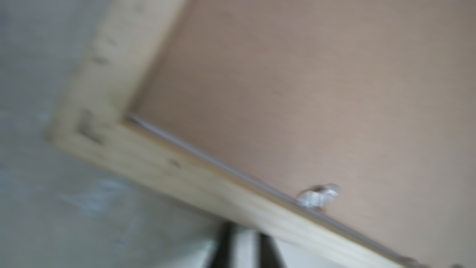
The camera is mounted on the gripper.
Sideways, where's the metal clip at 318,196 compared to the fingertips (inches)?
1.7 inches to the right
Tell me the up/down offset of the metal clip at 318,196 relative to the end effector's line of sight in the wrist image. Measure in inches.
0.5 inches up
